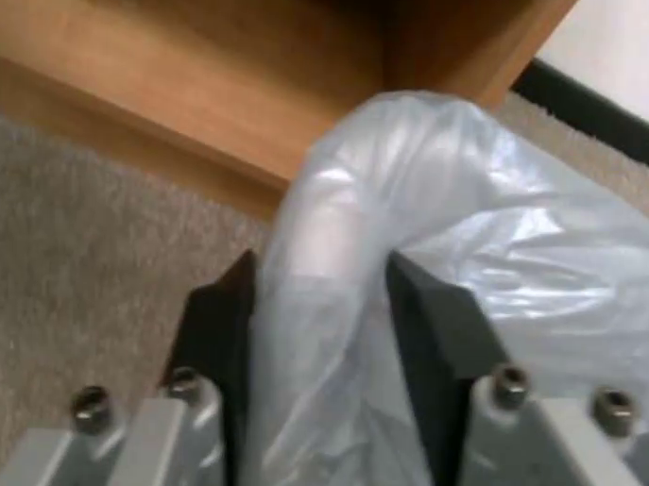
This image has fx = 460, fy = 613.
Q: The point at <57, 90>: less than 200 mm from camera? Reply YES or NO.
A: NO
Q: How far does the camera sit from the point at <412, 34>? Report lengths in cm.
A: That's 45.8 cm.
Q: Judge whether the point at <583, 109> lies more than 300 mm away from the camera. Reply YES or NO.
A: YES
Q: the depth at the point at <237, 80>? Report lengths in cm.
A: Depth: 43.0 cm.
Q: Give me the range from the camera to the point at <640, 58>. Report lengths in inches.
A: Roughly 25.4 in.
